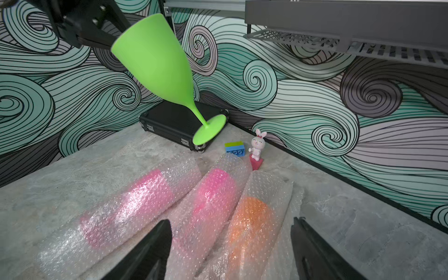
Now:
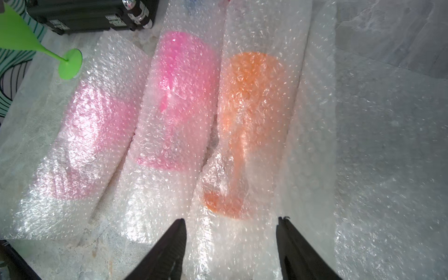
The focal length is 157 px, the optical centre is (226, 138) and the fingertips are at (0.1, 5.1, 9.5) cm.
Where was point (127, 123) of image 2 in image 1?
[164, 204]
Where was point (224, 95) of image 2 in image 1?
[239, 216]
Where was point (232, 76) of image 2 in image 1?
[247, 208]
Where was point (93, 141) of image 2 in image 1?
[140, 207]
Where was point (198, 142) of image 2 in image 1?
[209, 240]
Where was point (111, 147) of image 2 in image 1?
[145, 217]
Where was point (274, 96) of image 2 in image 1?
[266, 229]
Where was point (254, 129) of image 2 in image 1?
[251, 245]
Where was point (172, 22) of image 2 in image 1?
[222, 165]
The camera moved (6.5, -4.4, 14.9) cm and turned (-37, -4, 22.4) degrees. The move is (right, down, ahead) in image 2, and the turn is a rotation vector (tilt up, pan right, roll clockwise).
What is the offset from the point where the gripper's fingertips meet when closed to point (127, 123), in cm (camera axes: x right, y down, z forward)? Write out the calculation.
Match in image 1: (164, 204)
Lens distortion: small
With the camera's turn undone = (164, 204) rotated by (37, 4, -22.4) degrees = (189, 115)
Parallax in x = 189 - 127 = 62 px
Pixels from centre = 189 - 226 = -37 px
Depth = (focal length × move right - pixels from centre × move ahead) / parallax = (157 × 6.5 - (-37) × 14.9) / 62 = (1020.5 - (-551.3)) / 62 = 1571.8 / 62 = 25.4 cm
Right of the camera ≈ -16.2 cm
Down from the camera ≈ -2.3 cm
Offset = (right, down, depth) - fingertips = (-16.2, -2.3, 25.4) - (0.1, 5.1, 9.5) = (-16.3, -7.4, 15.9) cm
Between the fingers? no
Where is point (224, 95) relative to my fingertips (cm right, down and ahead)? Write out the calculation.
Match in image 1: (239, 216)
Lens distortion: small, but non-square pixels can throw off triangulation
Depth by eye ≈ 18.6 cm
Right of the camera ≈ -0.2 cm
Down from the camera ≈ -4.8 cm
Offset = (right, down, depth) - fingertips = (-0.2, -4.8, 18.6) - (0.1, 5.1, 9.5) = (-0.3, -9.9, 9.1) cm
Between the fingers? no
